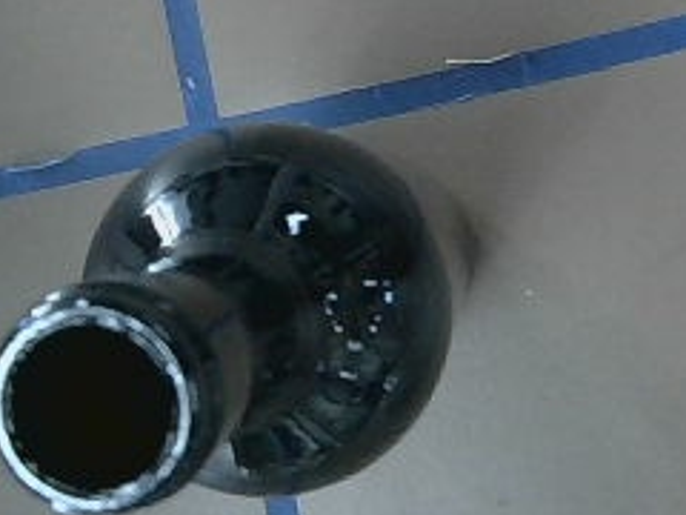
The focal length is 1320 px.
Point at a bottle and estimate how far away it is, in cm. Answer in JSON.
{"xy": [247, 341], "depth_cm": 19.0}
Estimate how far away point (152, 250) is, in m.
0.24
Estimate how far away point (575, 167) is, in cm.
38.9
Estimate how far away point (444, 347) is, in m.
0.26
